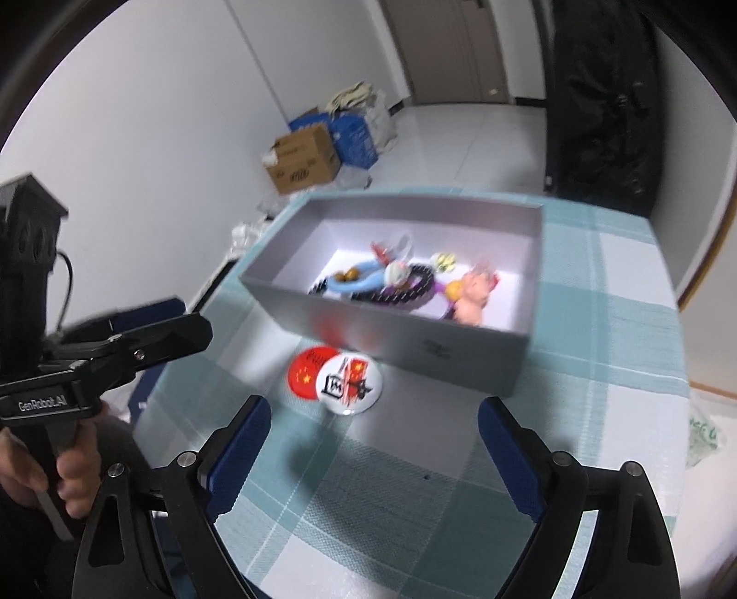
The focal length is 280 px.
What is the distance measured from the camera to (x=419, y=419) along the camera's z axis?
6.01 inches

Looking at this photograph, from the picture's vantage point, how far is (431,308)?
0.189 meters

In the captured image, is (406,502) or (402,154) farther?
(402,154)

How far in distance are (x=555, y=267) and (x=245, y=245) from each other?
1.083 meters

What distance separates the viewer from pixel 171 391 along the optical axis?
0.221 m

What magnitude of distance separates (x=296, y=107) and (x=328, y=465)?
5.057ft

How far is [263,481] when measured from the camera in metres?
0.152

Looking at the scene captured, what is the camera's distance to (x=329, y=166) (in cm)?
101.3

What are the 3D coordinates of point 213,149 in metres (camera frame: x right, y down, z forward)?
(-0.630, -0.667, 0.828)

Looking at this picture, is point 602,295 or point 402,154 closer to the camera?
point 602,295

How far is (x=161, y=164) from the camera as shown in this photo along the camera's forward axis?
66.9 cm

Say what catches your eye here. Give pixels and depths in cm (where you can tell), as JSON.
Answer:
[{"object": "checked teal tablecloth", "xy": [599, 332], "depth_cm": 14.3}, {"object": "blue ring", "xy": [364, 282]}, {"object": "grey open box", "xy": [396, 337], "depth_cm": 14.1}]

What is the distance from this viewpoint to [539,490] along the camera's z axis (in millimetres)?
56

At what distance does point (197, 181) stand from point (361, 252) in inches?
38.74

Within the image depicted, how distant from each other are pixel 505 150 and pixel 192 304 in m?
1.568

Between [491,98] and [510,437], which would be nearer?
[510,437]

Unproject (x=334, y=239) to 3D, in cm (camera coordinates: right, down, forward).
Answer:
(-3.8, -7.4, 25.4)

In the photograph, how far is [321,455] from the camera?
155 millimetres
